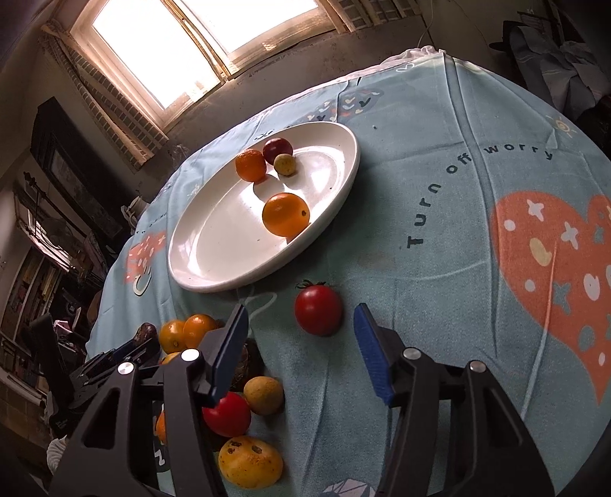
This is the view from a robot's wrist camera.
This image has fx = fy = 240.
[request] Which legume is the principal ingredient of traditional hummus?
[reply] Chickpeas
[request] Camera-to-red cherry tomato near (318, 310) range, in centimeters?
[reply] 13.3 centimeters
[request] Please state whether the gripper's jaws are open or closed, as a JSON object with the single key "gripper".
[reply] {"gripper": "open"}
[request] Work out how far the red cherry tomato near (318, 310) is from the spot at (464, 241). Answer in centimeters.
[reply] 9.9 centimeters
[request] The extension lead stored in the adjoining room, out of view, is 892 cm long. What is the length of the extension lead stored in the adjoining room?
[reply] The extension lead is 892 cm long.
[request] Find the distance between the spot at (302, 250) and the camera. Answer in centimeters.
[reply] 17.2 centimeters
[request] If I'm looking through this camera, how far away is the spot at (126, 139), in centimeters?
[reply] 84.5 centimeters
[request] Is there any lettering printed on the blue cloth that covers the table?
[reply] Yes, there is lettering printed on the blue cloth.
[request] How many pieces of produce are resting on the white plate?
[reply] Four
